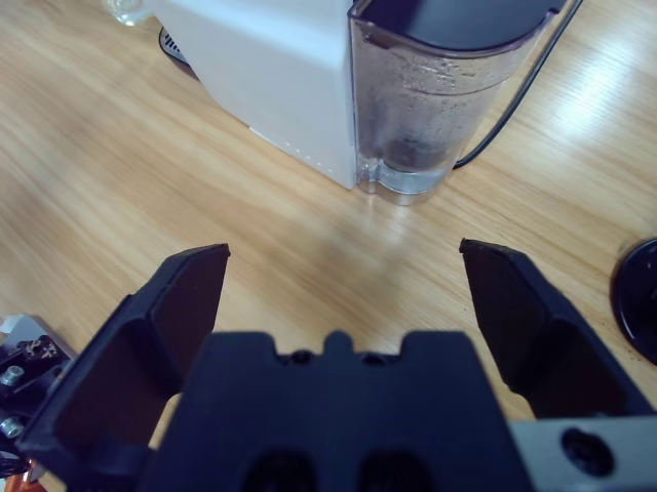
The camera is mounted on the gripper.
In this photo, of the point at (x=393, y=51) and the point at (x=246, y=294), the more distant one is the point at (x=246, y=294).
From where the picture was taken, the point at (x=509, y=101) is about 29 centimeters away.
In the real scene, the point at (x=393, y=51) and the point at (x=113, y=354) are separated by 14 centimeters, point to point.
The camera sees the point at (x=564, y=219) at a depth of 26 centimeters.
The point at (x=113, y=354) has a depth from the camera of 7 centimeters.
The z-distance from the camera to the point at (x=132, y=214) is 30 centimeters.
